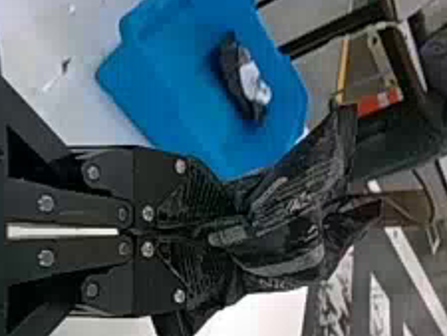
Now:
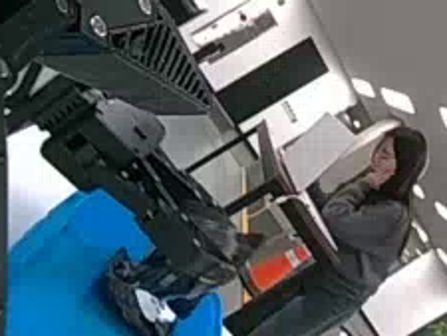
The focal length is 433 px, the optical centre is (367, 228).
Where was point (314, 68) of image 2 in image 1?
out of view
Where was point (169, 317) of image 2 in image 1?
[265, 98]
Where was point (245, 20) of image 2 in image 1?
out of view
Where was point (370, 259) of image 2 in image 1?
out of view
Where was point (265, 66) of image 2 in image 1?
out of view
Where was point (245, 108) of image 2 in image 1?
out of view
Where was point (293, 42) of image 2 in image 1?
out of view
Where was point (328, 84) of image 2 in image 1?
out of view
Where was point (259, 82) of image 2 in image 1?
out of view
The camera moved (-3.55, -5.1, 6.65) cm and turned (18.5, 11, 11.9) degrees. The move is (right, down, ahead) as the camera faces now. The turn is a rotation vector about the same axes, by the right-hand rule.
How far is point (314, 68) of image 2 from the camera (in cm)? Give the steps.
In image 1: out of view, so can't triangulate
Depth: about 694.9 cm
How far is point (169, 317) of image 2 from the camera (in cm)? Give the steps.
In image 1: (265, 98)
Lens distortion: small
Without the rotation = (265, 98) rotated by (-18.5, -11, -11.9) degrees = (166, 270)
Parallax in y = 270 - 317 = -47 px
Pixels from centre = 270 - 228 = 42 px
Depth = (focal length * move down - pixels from centre * move ahead) / parallax = (433 * (-5.1) - 42 * 6.65) / (-47) = (-2208.3 - 279.3) / (-47) = -2487.6 / (-47) = 52.9 cm
